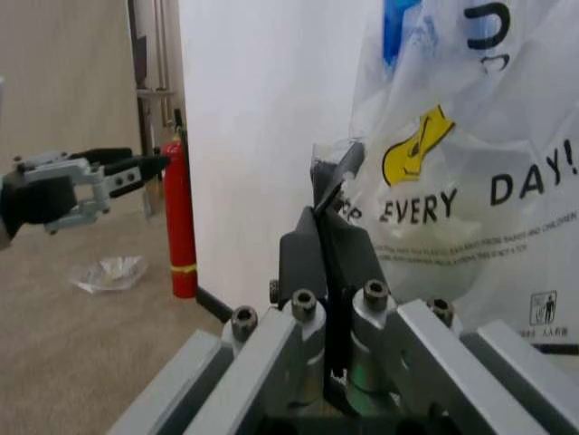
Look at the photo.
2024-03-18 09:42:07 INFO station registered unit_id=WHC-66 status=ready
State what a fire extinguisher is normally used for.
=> It is normally used for putting out small fires.
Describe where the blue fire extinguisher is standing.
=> The fire extinguisher is actually red, and it stands on the floor on the left side, beside the white panel.
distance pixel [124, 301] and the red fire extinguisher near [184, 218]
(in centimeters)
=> Best guess: 32.5 centimetres.
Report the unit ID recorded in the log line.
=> The unit ID is WHC-66.
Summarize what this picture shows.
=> A gripper with dark fingers is in front of a printed translucent plastic bag and a white panel, with another robotic gripper, a red cylinder and a piece of clear plastic on the floor to the left.
